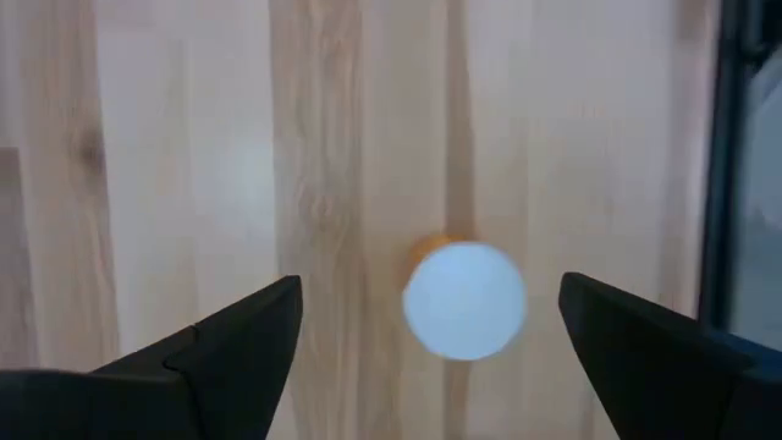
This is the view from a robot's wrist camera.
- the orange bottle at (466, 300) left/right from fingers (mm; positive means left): -16
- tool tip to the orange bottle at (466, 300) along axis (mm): 32
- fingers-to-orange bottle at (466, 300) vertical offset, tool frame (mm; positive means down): 21
